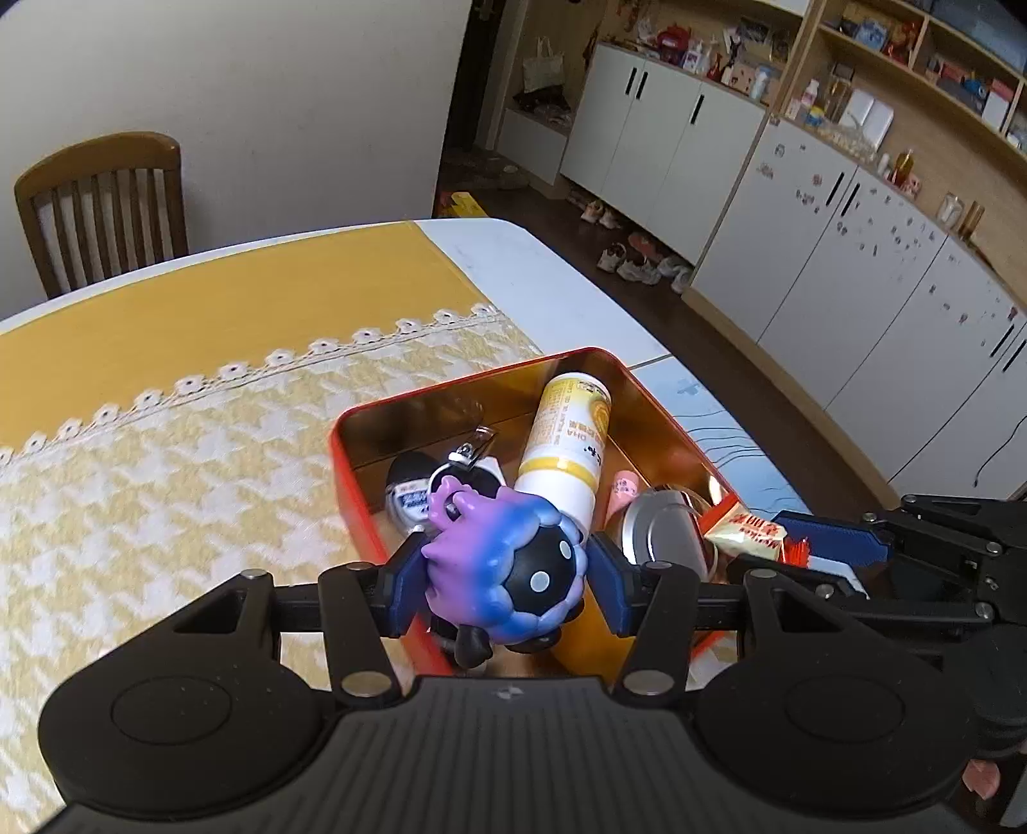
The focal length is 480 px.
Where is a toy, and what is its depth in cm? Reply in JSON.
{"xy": [508, 560], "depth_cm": 12.2}
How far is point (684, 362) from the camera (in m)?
1.694
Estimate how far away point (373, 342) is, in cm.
34.5
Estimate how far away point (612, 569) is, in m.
0.112
